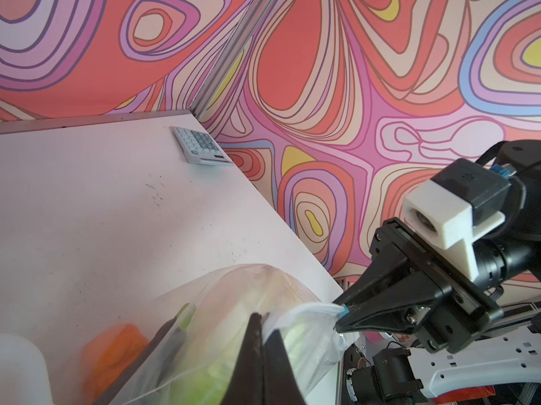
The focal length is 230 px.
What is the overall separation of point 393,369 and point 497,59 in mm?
616

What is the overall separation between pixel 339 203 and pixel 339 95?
0.937 feet

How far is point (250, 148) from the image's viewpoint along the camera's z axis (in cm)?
74.2

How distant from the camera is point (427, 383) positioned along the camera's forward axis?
0.413 m

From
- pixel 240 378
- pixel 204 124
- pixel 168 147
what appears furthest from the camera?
pixel 204 124

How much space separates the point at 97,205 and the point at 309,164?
534 mm

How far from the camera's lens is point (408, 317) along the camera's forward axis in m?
0.203

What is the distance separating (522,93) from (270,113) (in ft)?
1.825

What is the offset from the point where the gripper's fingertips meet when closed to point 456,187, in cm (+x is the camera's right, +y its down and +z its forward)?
(12.0, -5.8, 5.1)

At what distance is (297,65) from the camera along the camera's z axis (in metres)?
0.609

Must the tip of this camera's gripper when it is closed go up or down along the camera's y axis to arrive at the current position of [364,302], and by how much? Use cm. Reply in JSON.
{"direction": "down", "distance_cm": 2.7}

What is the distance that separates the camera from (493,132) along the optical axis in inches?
20.68

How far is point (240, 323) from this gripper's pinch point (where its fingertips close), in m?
0.066

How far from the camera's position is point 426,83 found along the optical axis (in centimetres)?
53.3

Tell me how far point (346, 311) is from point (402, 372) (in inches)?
14.25

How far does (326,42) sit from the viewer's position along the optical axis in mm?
570

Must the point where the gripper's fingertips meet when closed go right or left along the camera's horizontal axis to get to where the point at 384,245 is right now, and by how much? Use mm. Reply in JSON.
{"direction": "right", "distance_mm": 113}

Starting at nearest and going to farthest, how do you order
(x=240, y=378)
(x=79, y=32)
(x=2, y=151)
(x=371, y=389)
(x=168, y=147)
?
(x=240, y=378), (x=2, y=151), (x=79, y=32), (x=371, y=389), (x=168, y=147)

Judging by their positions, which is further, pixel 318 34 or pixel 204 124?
pixel 204 124

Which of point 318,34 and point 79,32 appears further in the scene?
point 318,34

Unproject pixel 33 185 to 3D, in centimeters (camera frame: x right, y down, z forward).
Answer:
(-33.5, -2.3, 30.5)

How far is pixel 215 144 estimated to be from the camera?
65.0 centimetres

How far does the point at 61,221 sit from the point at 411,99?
28.38 inches

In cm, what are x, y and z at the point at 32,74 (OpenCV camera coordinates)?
(-36.2, -18.2, 32.4)

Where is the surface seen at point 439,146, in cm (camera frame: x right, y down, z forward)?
(40.8, -12.8, 56.8)

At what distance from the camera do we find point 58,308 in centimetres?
25.5

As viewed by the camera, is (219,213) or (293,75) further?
(293,75)
